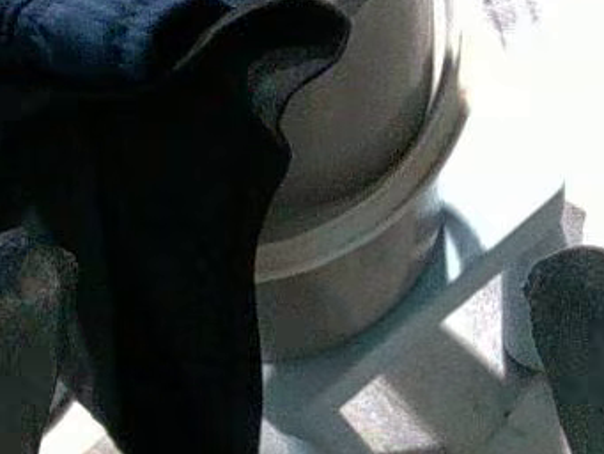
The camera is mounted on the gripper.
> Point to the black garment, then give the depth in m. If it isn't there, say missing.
(158, 281), 0.254 metres
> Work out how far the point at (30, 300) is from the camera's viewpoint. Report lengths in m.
0.081
